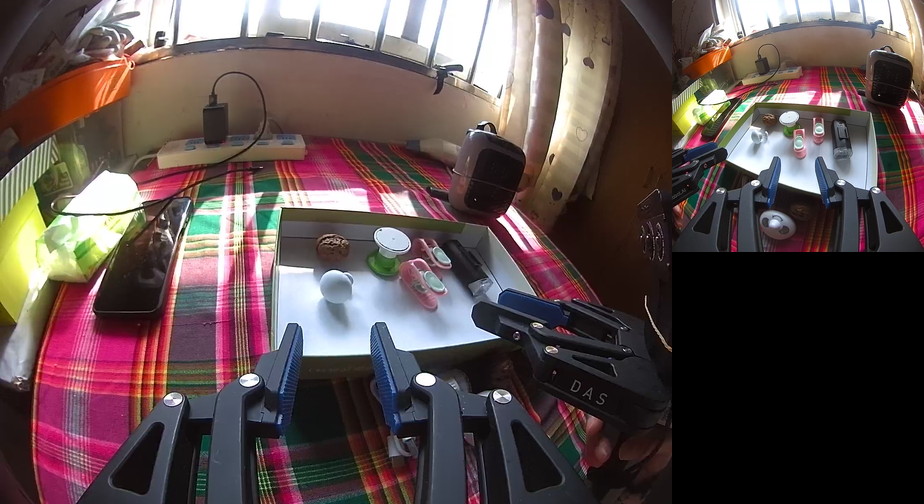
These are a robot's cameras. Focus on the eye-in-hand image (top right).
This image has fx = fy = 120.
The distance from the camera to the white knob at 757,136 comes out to 20 centimeters.
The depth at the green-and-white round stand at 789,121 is 20 centimeters.
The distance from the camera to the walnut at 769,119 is 22 centimeters.
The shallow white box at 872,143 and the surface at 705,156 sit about 22 centimeters from each other.
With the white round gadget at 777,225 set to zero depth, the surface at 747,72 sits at 45 centimeters.
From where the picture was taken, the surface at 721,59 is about 39 centimeters away.
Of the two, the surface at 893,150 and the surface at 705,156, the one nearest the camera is the surface at 705,156.
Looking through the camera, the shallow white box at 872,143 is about 15 centimeters away.
